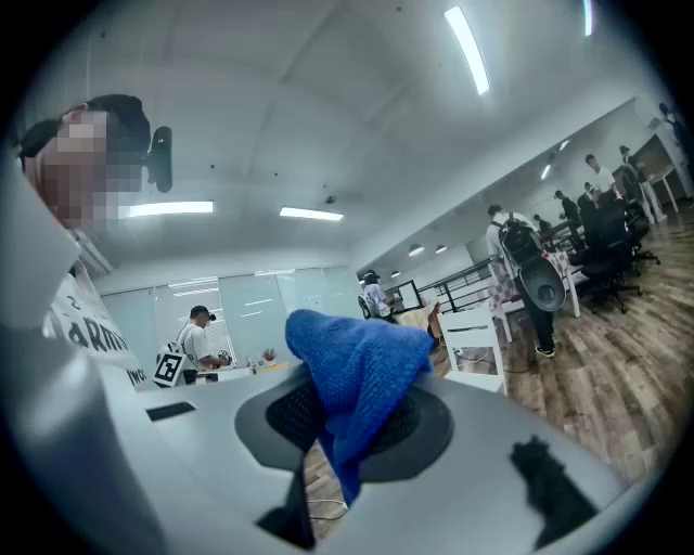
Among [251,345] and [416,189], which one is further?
[416,189]

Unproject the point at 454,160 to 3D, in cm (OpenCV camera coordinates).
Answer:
(205.0, -228.6, 245.1)

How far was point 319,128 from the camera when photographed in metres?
2.01

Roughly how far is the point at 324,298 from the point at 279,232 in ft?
6.31

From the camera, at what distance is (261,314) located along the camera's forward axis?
2.68m

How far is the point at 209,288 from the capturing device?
236.3cm

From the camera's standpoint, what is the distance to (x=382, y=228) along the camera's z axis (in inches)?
151.45

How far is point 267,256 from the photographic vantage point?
323.9 centimetres

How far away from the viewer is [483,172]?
84.04 inches

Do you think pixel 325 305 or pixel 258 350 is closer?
pixel 258 350

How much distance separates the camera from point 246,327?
2.44 metres

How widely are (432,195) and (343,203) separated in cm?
200.7

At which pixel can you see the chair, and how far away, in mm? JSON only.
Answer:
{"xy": [476, 346], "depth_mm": 785}

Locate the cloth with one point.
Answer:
(363,374)

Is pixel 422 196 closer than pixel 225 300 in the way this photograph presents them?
No

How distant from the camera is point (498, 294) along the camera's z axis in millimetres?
1489

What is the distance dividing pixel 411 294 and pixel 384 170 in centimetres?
270.8

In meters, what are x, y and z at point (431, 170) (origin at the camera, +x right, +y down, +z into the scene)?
(1.683, -2.225, 2.822)

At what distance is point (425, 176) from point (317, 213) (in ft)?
7.88
